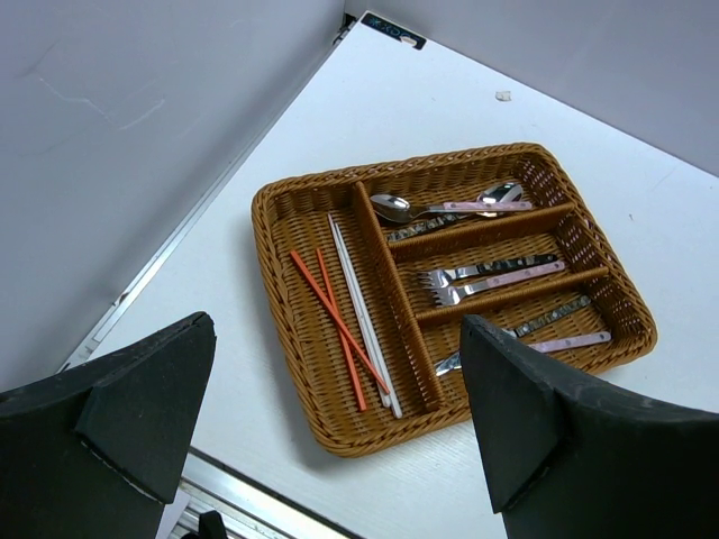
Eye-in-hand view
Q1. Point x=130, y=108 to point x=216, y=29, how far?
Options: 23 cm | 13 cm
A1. 13 cm

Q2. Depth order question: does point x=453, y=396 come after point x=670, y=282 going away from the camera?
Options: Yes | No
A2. No

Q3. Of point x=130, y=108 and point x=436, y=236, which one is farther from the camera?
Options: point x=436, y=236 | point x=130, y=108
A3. point x=436, y=236

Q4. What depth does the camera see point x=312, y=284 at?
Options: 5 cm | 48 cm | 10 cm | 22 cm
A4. 48 cm

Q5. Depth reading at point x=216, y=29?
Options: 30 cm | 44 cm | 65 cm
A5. 44 cm

